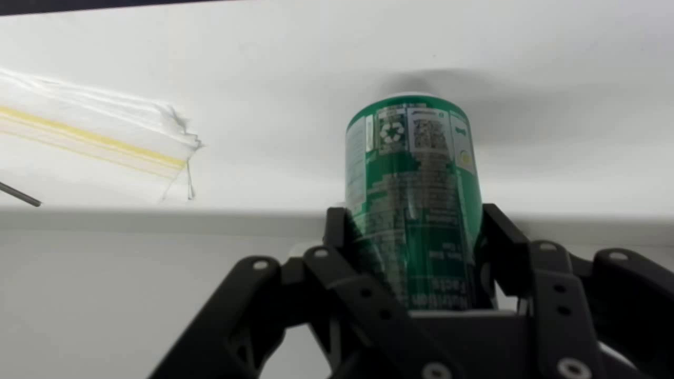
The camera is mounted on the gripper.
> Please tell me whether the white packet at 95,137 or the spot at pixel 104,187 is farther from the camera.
The spot at pixel 104,187.
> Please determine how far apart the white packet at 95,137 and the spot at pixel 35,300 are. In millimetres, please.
342 mm.
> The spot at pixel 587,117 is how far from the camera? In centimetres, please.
20.9 cm.
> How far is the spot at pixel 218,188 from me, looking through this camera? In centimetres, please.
34.6 cm.
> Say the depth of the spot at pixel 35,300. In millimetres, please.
486 mm.
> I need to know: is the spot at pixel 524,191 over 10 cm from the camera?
Yes.
